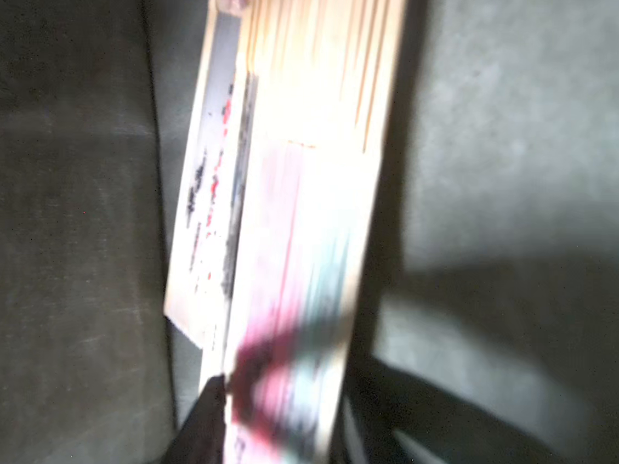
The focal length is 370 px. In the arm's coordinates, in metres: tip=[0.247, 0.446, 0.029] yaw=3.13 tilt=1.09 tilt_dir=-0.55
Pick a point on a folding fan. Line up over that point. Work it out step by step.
Folding fan: at (306, 143)
Going straight down, the gripper lands at: (284, 396)
Offset right in the image ≈ 0.015 m
Offset up in the image ≈ 0.059 m
Image right, in the arm's axes = (cos(yaw), sin(yaw)) = (cos(3.13), sin(3.13)) = (-1.000, 0.012)
Image up, in the arm's axes = (-sin(yaw), cos(yaw)) = (-0.012, -1.000)
Move = offset right × image right + offset up × image up = 0.015 × (-1.000, 0.012) + 0.059 × (-0.012, -1.000) = (-0.016, -0.059) m
New position = tip + move = (0.247, 0.446) + (-0.016, -0.059) = (0.231, 0.387) m
Length of the move = √((-0.016)² + (-0.059)²) = 0.061 m
Already lined up (within 0.02 m)? 0.061 ≥ 0.02, so no
